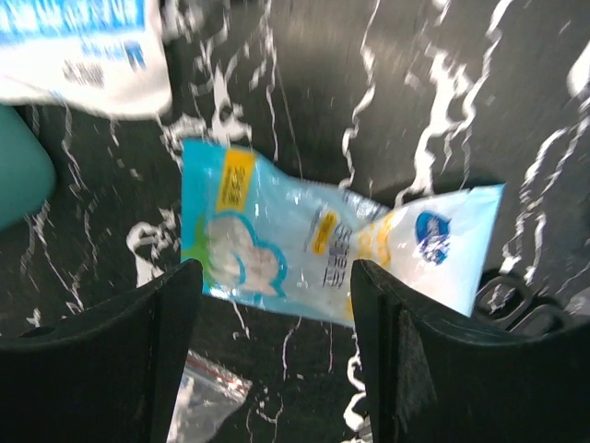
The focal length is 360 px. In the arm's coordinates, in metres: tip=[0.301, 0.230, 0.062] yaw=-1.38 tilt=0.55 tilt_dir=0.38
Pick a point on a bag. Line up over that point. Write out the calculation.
Bag: pixel (277, 240)
Going straight down, the gripper lands at: (282, 244)
Error right in the picture ≈ -0.002 m
Error up in the picture ≈ 0.001 m
Picture right, in the arm's axes = (cos(yaw), sin(yaw)) = (cos(-1.38), sin(-1.38)) = (0.190, -0.982)
Picture up, in the arm's axes = (-sin(yaw), cos(yaw)) = (0.982, 0.190)
Move = error right · picture right + error up · picture up = -0.002 · (0.190, -0.982) + 0.001 · (0.982, 0.190) = (0.001, 0.002) m
Target = tip + move = (0.301, 0.230) + (0.001, 0.002) = (0.302, 0.232) m
Length of the move = √(0.001² + 0.002²) = 0.002 m
Lined up to begin with (within 0.02 m)? 0.002 < 0.02, so yes
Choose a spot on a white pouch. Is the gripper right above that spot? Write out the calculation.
White pouch: pixel (87, 54)
Going straight down, the gripper lands at: (282, 244)
Error right in the picture ≈ -0.080 m
Error up in the picture ≈ 0.081 m
Picture right, in the arm's axes = (cos(yaw), sin(yaw)) = (cos(-1.38), sin(-1.38)) = (0.190, -0.982)
Picture up, in the arm's axes = (-sin(yaw), cos(yaw)) = (0.982, 0.190)
Move = error right · picture right + error up · picture up = -0.080 · (0.190, -0.982) + 0.081 · (0.982, 0.190) = (0.064, 0.094) m
Target = tip + move = (0.301, 0.230) + (0.064, 0.094) = (0.365, 0.324) m
Length of the move = √(0.064² + 0.094²) = 0.114 m
Lined up (within 0.02 m)? 0.114 ≥ 0.02, so no
